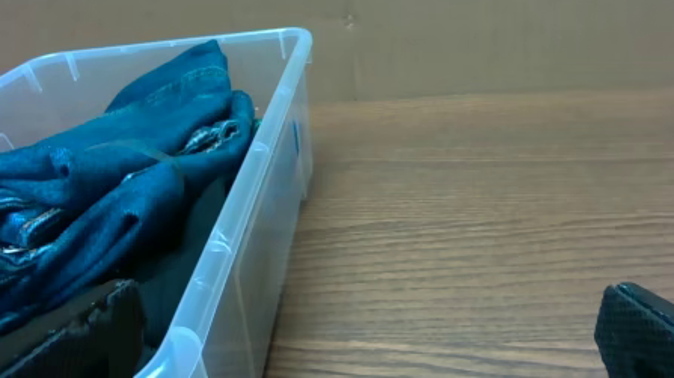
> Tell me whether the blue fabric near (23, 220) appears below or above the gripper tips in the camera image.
above
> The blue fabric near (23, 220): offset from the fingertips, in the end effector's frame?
159 millimeters left, then 59 millimeters down, then 112 millimeters forward
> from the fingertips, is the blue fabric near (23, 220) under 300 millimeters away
yes
